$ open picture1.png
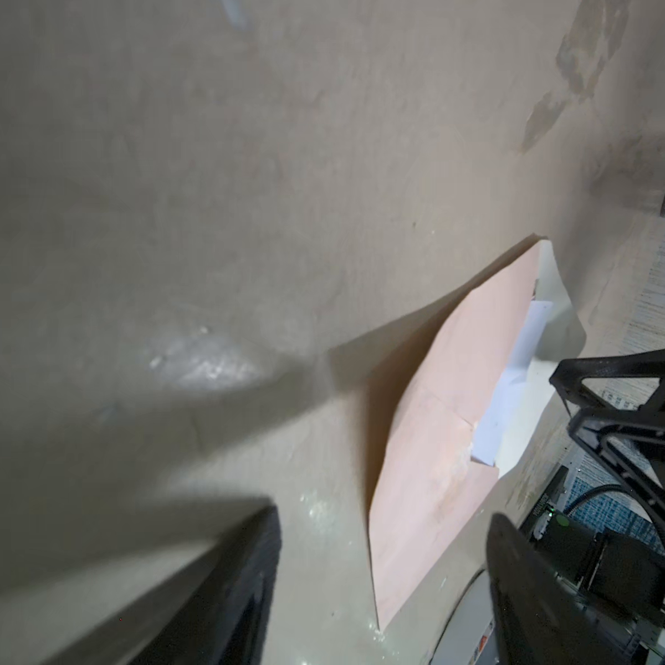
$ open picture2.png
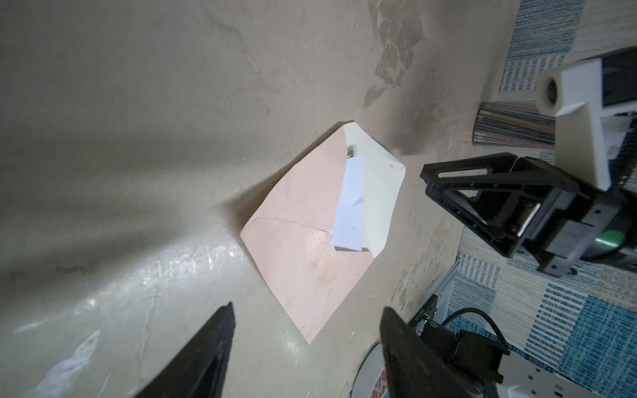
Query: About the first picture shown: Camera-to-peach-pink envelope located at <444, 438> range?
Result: Its depth is about 160 mm.
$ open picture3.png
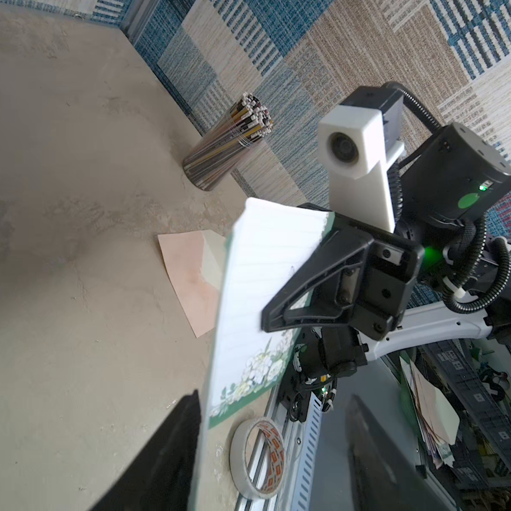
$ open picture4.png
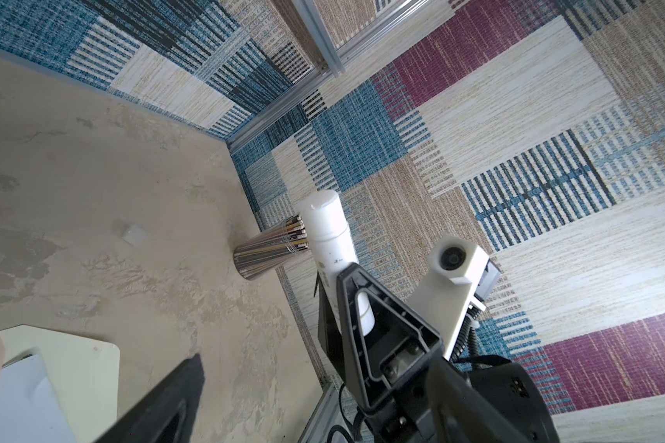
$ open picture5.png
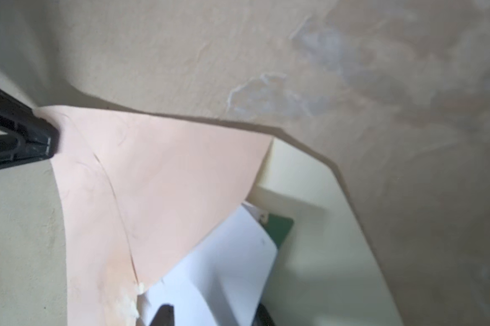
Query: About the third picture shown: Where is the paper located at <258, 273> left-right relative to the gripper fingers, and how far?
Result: I'd say 5 mm to the left.
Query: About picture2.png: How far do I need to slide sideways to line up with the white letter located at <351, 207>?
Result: Estimate: 45 mm to the right.
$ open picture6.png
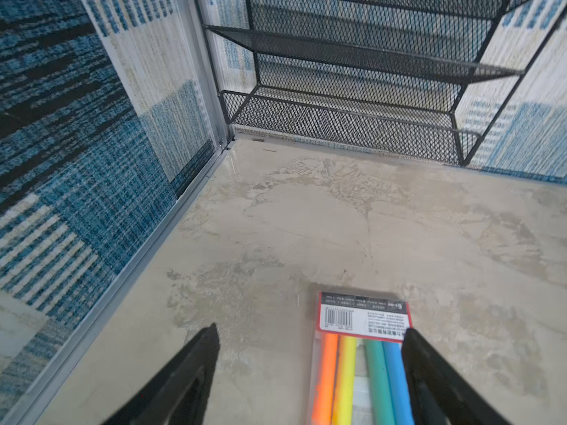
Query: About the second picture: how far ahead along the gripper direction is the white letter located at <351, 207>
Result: Around 119 mm to go.
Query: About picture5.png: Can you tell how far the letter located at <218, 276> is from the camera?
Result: 98 mm.
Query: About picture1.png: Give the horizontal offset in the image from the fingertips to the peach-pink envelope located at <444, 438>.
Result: Roughly 29 mm to the right for the peach-pink envelope located at <444, 438>.
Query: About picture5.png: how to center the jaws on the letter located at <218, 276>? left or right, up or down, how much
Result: It needs 4 mm to the right and 11 mm up.
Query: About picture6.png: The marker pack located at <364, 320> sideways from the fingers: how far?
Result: Probably 57 mm to the right.
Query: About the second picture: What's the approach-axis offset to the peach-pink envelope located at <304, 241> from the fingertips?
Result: I'd say 81 mm.
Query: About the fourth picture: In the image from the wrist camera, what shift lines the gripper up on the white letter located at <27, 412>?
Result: Move 267 mm to the left and 172 mm down.
